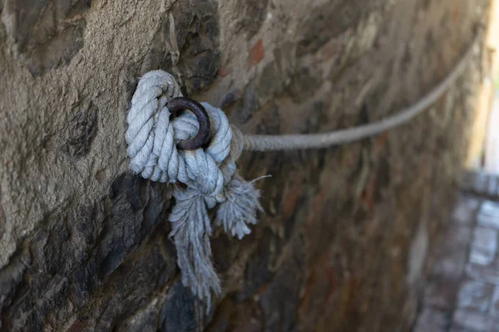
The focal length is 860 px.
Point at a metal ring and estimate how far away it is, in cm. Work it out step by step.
Position in the image: (200, 117)
Edges: (182, 97), (202, 146)
Span in the image = √((202 - 182)² + (146 - 97)²) = 53 px
True span ≈ 7.5 cm
Distance from the camera = focal length · true span / span in the image = 860 · 7.5 / 53 = 121.7 cm
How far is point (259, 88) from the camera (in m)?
1.55
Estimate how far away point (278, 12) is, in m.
1.55
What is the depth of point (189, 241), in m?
1.37
